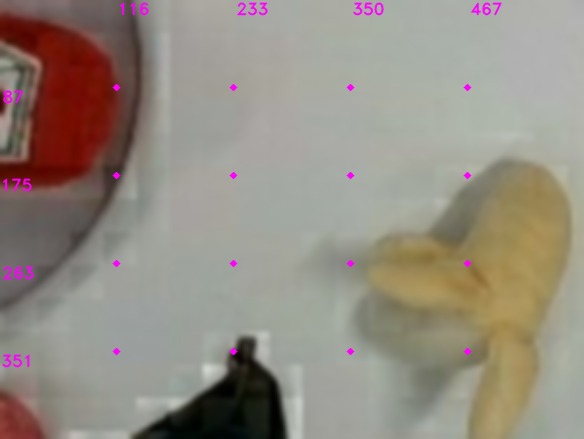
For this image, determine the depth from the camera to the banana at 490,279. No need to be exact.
0.56 m
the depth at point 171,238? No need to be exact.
0.58 m
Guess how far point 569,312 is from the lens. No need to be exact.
0.59 m
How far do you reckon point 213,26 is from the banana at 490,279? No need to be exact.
0.17 m
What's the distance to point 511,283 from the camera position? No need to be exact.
0.56 m
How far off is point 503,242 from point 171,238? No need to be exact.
0.15 m
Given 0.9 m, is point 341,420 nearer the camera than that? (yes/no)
yes
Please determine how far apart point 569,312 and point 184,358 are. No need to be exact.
0.18 m
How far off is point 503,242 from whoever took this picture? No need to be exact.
0.57 m
